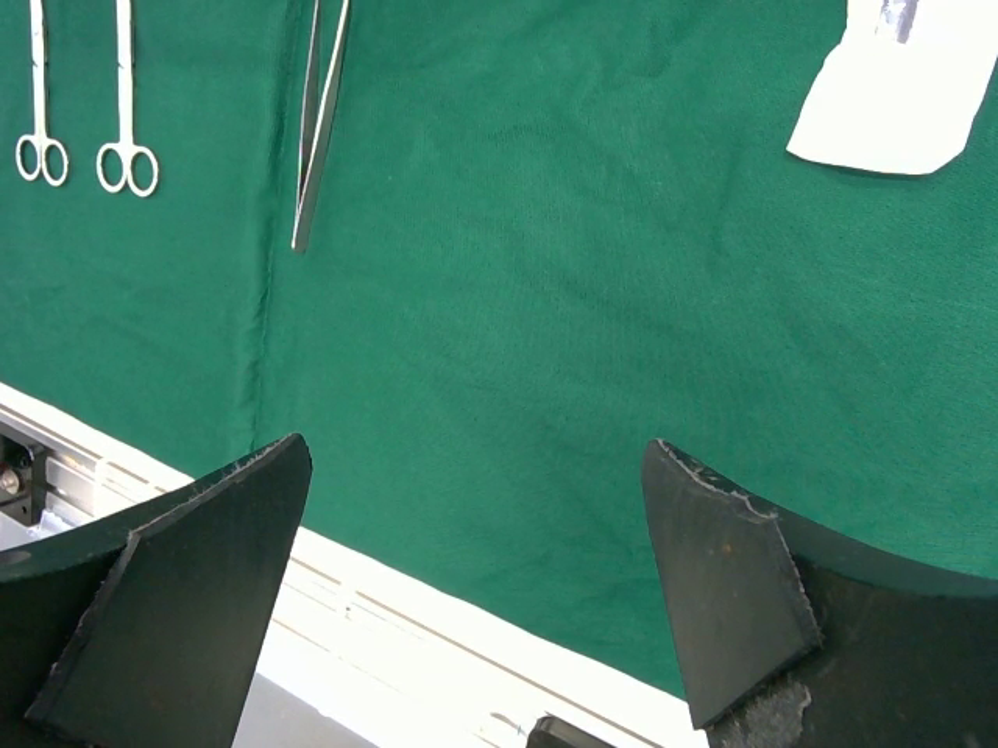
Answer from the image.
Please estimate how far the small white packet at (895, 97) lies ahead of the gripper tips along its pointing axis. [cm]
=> 12.4 centimeters.
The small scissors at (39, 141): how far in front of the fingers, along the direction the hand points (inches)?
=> 11.4 inches.
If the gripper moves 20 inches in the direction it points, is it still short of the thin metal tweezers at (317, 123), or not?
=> No.
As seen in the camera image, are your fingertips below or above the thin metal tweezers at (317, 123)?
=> Below.
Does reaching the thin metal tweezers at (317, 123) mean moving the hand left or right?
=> Left.
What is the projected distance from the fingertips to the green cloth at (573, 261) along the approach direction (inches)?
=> 5.0 inches.
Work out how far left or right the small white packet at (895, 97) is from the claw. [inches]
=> Right by 5.5 inches.
